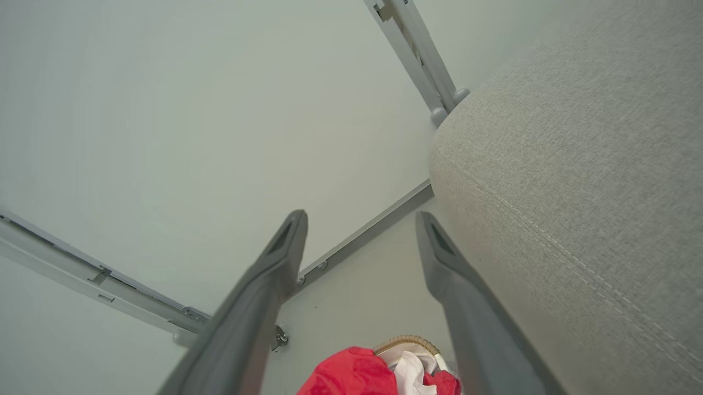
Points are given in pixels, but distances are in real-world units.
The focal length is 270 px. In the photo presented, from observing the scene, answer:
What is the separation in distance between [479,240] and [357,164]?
1.538ft

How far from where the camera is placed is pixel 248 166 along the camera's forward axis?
27.38 inches

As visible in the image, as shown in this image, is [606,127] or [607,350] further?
[606,127]

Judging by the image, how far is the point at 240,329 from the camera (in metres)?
0.064

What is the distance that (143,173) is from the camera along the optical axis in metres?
0.663

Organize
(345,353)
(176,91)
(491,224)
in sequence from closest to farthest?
(491,224), (345,353), (176,91)

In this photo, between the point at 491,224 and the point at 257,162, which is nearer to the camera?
the point at 491,224

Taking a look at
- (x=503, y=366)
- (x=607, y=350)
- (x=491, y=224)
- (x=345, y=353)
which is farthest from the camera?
(x=345, y=353)

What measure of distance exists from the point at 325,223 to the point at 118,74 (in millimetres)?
592

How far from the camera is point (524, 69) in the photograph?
328 mm

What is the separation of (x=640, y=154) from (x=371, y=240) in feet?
2.529

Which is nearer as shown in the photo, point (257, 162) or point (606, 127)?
point (606, 127)

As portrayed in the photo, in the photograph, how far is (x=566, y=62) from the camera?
0.278m

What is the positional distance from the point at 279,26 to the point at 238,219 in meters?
0.495

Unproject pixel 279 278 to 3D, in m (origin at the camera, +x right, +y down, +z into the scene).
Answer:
(-0.023, 0.019, 0.084)

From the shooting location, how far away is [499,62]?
25.12 inches

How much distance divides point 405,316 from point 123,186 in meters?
0.789

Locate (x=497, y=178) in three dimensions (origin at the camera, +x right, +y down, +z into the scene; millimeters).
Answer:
(152, -41, 277)

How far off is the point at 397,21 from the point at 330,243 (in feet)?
2.017

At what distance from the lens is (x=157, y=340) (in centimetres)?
75.1

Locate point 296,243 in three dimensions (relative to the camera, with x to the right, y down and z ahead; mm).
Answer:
(-20, 9, 94)

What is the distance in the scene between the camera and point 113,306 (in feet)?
2.306

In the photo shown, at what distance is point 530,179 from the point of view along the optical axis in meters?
0.242
